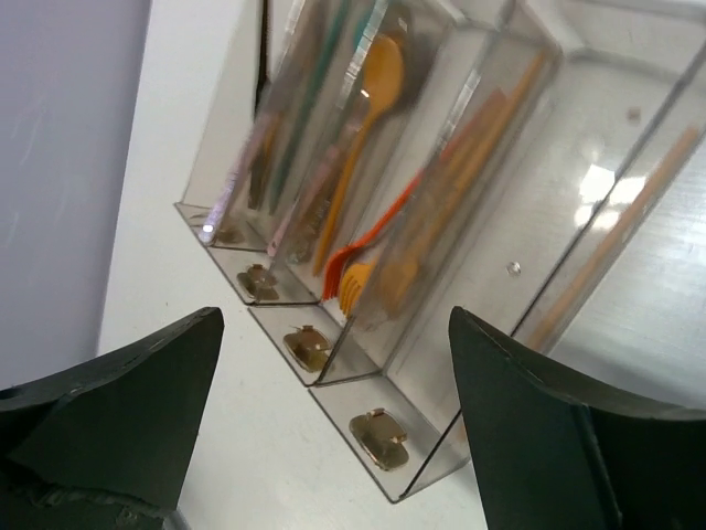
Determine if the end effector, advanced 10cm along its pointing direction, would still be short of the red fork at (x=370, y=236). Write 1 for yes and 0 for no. 1
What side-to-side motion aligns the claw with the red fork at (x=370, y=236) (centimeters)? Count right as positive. 1.7
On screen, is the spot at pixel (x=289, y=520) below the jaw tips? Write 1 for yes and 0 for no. 1
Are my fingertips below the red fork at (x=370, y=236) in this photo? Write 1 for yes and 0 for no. 1
